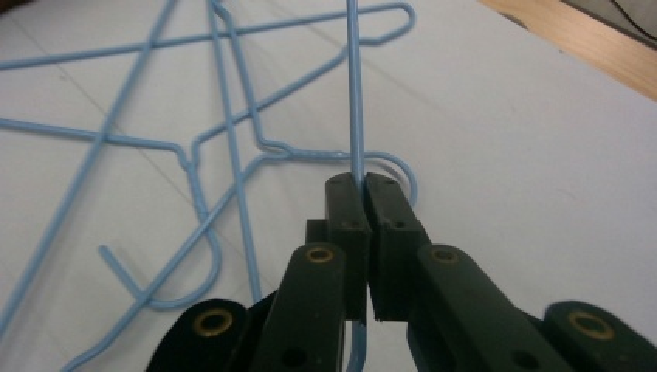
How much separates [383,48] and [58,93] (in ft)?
0.778

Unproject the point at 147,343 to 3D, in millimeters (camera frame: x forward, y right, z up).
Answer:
(169, -91, -80)

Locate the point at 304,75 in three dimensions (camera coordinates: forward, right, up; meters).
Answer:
(0.251, -0.017, 0.083)

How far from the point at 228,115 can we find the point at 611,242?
0.263m

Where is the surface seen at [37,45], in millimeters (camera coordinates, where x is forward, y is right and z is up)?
(243, -210, 102)

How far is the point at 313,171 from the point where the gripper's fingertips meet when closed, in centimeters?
10.8

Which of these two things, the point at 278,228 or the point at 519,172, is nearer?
the point at 278,228

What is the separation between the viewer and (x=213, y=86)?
9.47 inches

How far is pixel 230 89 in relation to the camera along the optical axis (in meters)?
0.240

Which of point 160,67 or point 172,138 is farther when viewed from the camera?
point 160,67

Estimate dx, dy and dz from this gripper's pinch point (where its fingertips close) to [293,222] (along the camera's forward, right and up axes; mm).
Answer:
(90, -29, -13)

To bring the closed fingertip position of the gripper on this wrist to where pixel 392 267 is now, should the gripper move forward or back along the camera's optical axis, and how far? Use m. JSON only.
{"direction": "back", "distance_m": 0.035}

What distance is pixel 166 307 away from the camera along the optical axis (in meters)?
0.176

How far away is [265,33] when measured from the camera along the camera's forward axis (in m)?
0.266

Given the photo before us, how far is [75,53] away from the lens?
0.241 m

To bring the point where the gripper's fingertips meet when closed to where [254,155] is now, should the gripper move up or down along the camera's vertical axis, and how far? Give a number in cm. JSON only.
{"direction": "up", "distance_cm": 2.8}

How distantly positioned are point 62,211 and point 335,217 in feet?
0.626

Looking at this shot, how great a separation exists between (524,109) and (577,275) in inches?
4.87

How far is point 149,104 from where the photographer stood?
230 mm

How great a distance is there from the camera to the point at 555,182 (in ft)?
0.749

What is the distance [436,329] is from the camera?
62mm

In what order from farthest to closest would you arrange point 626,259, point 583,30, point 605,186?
point 583,30 → point 605,186 → point 626,259

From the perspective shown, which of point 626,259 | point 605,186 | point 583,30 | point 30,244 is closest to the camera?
point 30,244

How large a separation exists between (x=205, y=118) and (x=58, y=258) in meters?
0.117

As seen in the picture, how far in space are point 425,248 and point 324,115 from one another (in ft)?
0.579

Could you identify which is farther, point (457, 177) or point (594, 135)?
point (594, 135)

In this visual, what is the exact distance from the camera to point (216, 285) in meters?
0.184
